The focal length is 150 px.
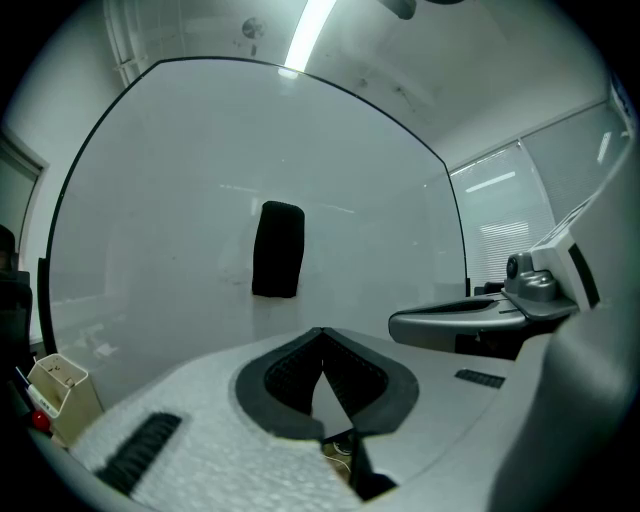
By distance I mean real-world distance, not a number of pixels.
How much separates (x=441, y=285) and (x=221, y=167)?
1.832ft

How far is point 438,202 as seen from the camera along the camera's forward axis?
415 millimetres

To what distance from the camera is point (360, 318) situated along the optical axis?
23.2 cm

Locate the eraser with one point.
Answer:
(278,250)

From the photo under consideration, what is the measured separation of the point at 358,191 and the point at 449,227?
0.419m

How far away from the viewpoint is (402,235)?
0.984 feet

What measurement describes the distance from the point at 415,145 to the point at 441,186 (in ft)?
0.597

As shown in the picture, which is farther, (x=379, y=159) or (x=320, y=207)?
(x=379, y=159)

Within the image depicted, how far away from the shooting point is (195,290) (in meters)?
0.143

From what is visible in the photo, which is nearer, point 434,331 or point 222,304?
point 434,331

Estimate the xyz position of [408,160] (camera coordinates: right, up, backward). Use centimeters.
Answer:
(25.9, 28.1, -36.7)

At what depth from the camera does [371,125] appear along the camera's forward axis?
316mm

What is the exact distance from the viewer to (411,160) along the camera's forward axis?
0.375 metres

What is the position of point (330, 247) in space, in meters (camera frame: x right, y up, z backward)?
(0.014, 0.012, -0.223)

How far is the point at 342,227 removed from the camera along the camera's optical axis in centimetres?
23.6

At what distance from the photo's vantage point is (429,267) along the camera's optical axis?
338mm

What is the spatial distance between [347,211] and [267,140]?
0.174m

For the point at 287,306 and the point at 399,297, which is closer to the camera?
the point at 287,306
